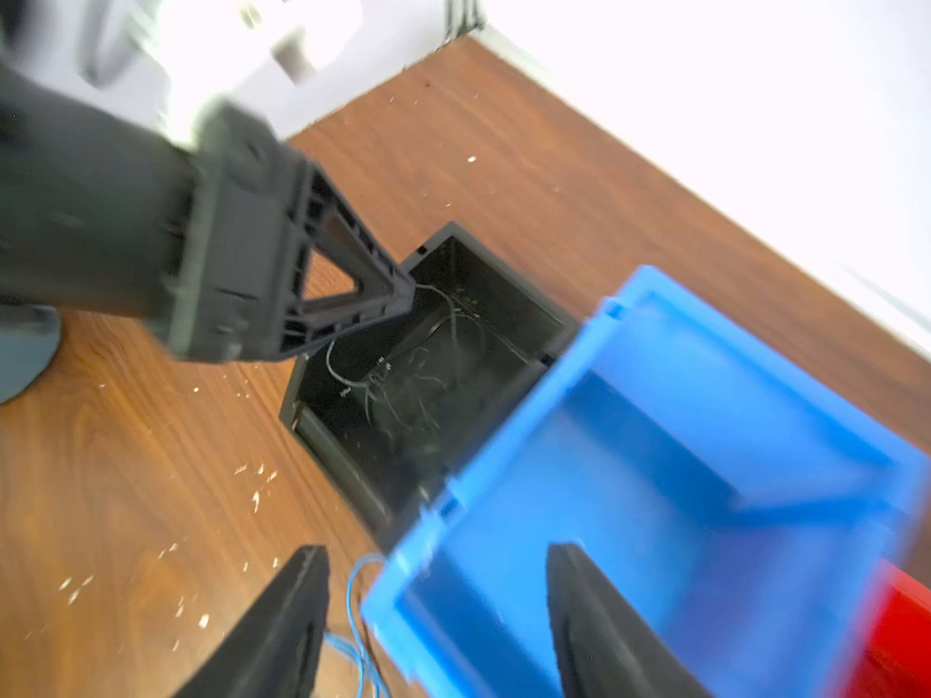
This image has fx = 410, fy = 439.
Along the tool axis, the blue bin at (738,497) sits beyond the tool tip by 13.9 cm.
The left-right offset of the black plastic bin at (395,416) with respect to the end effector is 2.1 cm left.
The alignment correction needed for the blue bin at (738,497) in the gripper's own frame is 21.3 cm right and 12.5 cm down.
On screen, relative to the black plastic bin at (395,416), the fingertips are lower.
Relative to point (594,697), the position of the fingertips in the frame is higher.
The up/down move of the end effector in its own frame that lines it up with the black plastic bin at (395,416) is 11.2 cm down.
